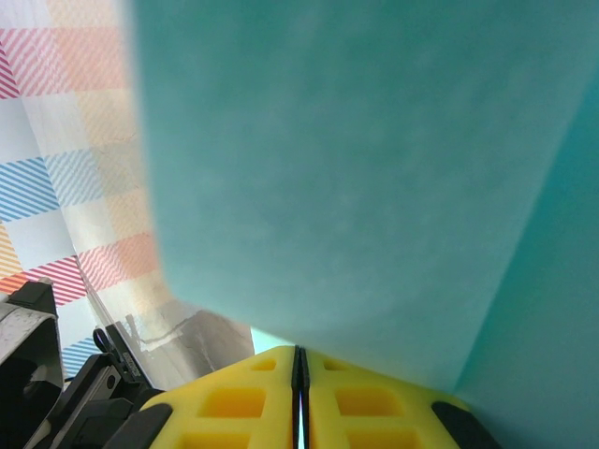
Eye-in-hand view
real distance the spot at [59, 87] to the spot at [586, 117] (cm) ... 31
depth of the spot at [586, 117] (cm) ... 4
camera proximity the spot at [367, 401] vs the spot at [162, 360] ... spot at [367, 401]
camera-to-spot at [57, 16] distance (cm) ... 20
nearest pick (the spot at [59, 87], the spot at [512, 256]) ... spot at [512, 256]
the spot at [147, 332] observed depth (cm) ... 29
